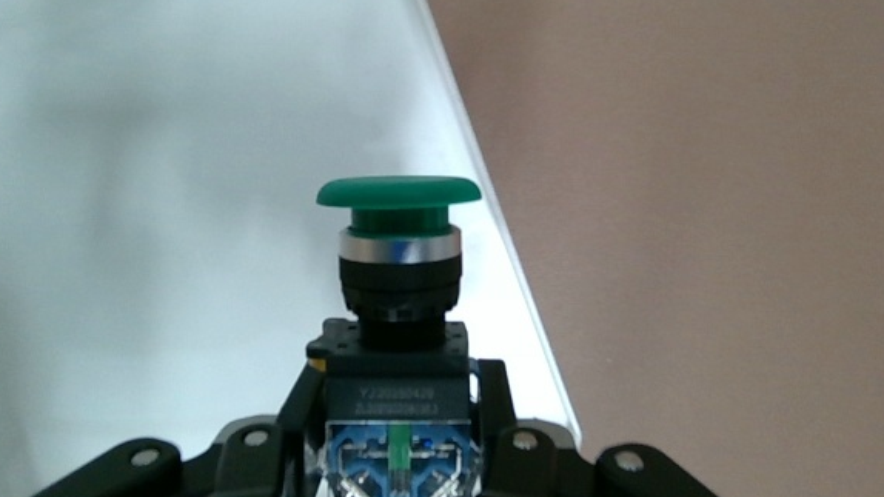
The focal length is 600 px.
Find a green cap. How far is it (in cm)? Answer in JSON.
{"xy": [391, 205], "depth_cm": 12.7}
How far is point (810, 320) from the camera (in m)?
0.315
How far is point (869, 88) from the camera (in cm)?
31.5
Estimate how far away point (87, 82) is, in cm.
22.5
